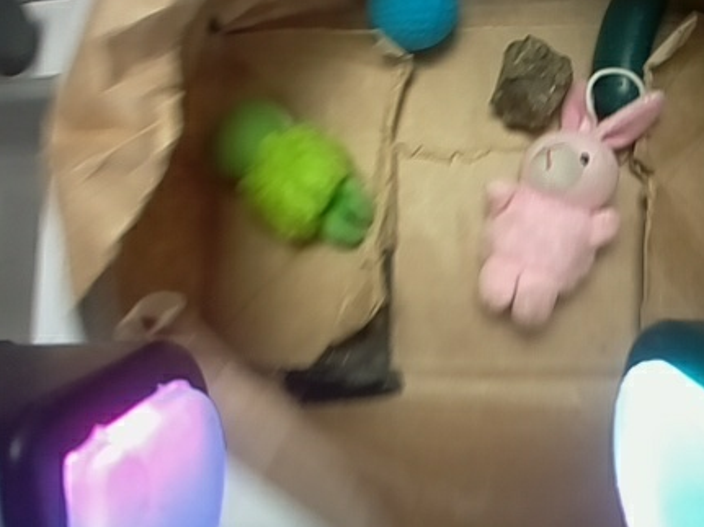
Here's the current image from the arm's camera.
The physical width of the brown rock comes out to 2.9cm.
Measured along its longest side, the green plush is about 7.4cm.
The green plush measures 4.5cm across.
Between the dark tube and the paper bin, the one more in the foreground is the paper bin.
The green plush lies at roughly 21.5cm from the camera.
